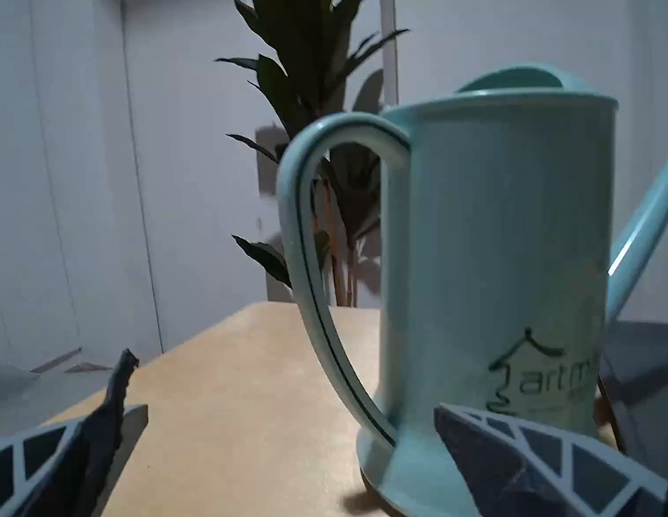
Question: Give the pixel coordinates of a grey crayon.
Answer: grey crayon not visible

Question: So which is further, the can near (498, 284) or the spot at (121, 218)?
Answer: the spot at (121, 218)

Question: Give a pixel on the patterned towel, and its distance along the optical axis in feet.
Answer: no patterned towel visible

